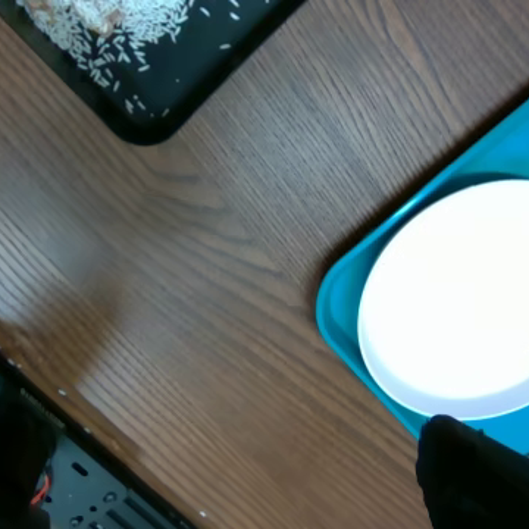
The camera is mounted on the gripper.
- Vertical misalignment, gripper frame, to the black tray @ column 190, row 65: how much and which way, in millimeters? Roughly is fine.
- 54 mm up
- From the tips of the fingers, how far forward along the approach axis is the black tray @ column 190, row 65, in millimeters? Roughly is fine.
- 252 mm
